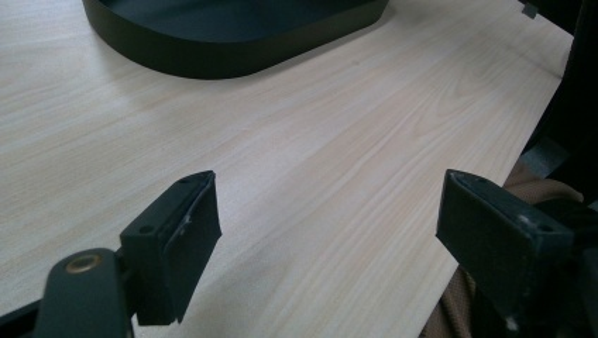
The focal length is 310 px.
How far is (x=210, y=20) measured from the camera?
0.236 m

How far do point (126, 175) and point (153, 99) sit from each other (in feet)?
0.177

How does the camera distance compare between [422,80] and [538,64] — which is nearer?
[422,80]

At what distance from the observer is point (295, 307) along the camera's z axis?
141 millimetres

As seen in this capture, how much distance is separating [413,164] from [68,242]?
0.200m

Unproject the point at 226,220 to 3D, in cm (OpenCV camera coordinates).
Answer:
(-3.6, 2.6, 15.4)

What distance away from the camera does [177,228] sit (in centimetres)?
7.1

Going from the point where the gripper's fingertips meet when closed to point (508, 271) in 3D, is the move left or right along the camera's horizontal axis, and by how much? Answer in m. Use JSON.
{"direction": "right", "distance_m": 0.038}

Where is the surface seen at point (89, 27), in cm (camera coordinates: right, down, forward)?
(-13.8, -9.3, 20.0)

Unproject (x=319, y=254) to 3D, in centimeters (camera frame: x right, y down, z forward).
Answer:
(1.1, 4.4, 15.8)

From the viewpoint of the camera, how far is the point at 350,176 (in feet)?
0.626

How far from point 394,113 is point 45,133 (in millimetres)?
220

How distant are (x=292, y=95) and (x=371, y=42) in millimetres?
118

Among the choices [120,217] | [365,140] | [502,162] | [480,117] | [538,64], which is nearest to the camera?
[120,217]

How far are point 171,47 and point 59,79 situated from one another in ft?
0.213

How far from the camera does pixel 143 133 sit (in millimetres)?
168

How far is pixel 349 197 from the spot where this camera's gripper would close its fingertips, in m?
0.073

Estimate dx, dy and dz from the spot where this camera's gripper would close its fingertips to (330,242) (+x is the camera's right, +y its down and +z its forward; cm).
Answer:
(0.7, 3.3, 5.0)

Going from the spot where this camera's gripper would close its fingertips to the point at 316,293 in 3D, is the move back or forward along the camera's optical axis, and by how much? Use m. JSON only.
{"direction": "forward", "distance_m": 0.034}

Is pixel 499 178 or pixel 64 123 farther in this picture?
pixel 499 178

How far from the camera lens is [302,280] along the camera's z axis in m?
0.148

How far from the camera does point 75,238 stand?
132 mm

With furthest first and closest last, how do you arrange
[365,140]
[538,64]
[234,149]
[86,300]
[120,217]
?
[538,64]
[365,140]
[234,149]
[120,217]
[86,300]

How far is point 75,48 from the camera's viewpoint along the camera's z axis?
0.615 feet

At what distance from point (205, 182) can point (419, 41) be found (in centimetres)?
29.8

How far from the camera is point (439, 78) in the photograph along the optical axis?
11.11 inches

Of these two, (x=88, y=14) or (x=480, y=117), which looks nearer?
(x=88, y=14)
